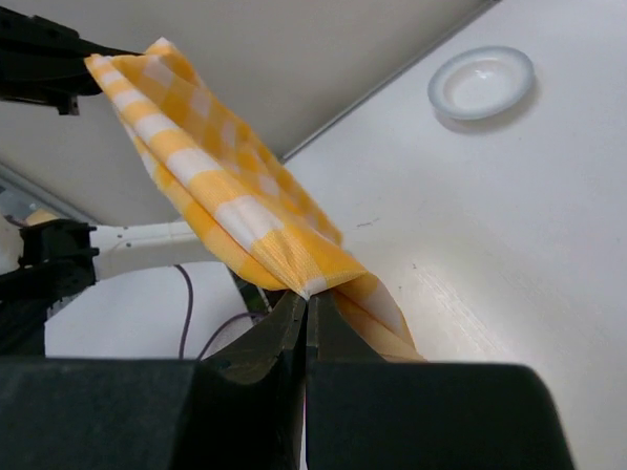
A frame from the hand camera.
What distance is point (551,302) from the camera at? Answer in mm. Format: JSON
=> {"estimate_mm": 527}
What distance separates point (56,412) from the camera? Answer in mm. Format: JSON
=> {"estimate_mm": 32}
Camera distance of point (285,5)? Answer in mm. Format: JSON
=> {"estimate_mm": 755}
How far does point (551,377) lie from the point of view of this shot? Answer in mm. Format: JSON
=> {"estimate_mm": 487}
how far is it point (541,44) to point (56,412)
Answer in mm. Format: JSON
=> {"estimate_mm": 925}
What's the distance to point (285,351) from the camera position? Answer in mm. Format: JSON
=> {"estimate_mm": 82}
